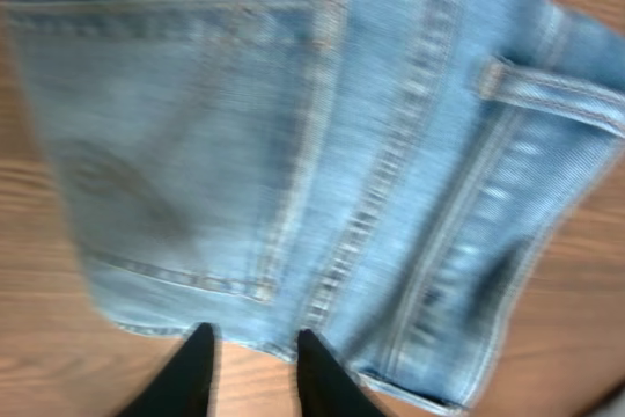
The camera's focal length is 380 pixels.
Figure out the three-component gripper-frame offset to the denim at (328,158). No need to be exact. right 0.04 m / up 0.00 m / forward 0.14 m
